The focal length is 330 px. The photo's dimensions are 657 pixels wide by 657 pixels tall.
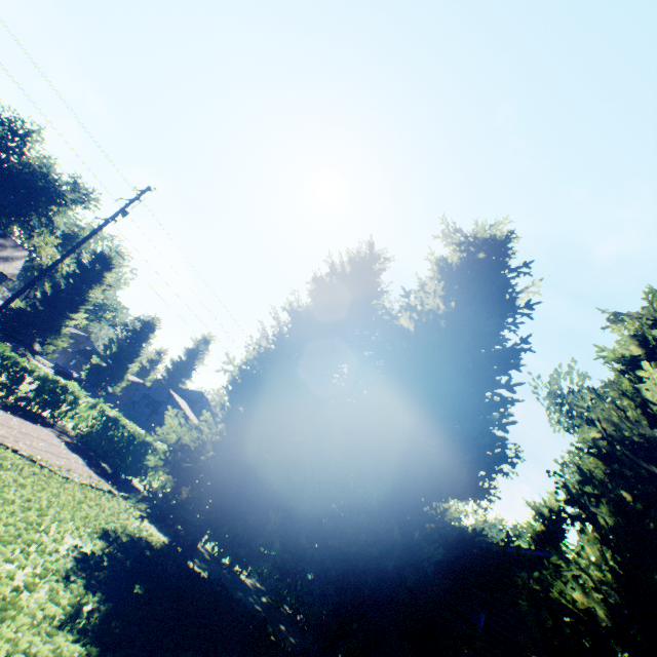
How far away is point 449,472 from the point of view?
7668 mm

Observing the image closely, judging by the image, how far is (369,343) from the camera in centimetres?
1059

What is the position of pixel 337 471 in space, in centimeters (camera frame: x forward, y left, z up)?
(756, -20, -330)

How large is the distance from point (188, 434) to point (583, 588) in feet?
29.4

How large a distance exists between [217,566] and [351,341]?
8079 mm

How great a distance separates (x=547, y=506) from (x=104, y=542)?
55569mm

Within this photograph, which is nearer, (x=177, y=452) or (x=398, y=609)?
(x=398, y=609)

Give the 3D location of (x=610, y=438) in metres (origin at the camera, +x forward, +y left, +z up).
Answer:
(7.21, -6.19, -2.42)

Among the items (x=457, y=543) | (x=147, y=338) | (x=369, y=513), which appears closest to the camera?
(x=457, y=543)

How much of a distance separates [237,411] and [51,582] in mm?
5242

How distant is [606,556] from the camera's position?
6172 millimetres

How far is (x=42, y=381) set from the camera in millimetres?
14586

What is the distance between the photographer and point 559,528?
142 feet

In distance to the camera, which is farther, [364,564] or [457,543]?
[457,543]

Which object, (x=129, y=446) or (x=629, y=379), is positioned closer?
(x=629, y=379)

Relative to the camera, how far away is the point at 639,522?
6000mm

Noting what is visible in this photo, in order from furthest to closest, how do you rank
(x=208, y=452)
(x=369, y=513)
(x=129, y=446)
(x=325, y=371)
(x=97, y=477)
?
(x=129, y=446) → (x=97, y=477) → (x=325, y=371) → (x=208, y=452) → (x=369, y=513)

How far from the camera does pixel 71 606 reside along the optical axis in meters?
4.66

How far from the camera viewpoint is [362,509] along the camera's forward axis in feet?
26.3

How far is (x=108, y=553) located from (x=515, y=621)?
46.9ft

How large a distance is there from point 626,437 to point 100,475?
15623mm

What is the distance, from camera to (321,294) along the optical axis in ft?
38.5

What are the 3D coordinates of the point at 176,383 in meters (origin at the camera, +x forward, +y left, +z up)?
(79.25, 36.78, -13.25)
